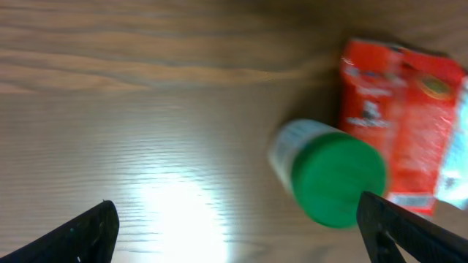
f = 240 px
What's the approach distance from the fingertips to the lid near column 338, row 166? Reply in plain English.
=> For the fingertips to be even with the lid near column 338, row 166, the arm must advance 0.07 m.
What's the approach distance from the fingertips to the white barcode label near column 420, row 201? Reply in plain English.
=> For the fingertips to be even with the white barcode label near column 420, row 201, the arm must advance 0.11 m.
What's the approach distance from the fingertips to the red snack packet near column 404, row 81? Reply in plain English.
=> For the fingertips to be even with the red snack packet near column 404, row 81, the arm must advance 0.14 m.
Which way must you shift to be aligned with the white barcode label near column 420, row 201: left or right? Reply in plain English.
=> For alignment with the white barcode label near column 420, row 201, the direction of travel is right.
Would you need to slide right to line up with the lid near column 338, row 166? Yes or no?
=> yes
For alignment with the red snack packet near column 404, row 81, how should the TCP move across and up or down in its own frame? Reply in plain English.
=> Aligning the claw with the red snack packet near column 404, row 81 in the gripper's own frame takes 0.16 m right and 0.02 m up.
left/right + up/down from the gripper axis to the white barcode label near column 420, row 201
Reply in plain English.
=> To center the white barcode label near column 420, row 201 on the tool axis, the gripper moves 0.18 m right and 0.09 m down.
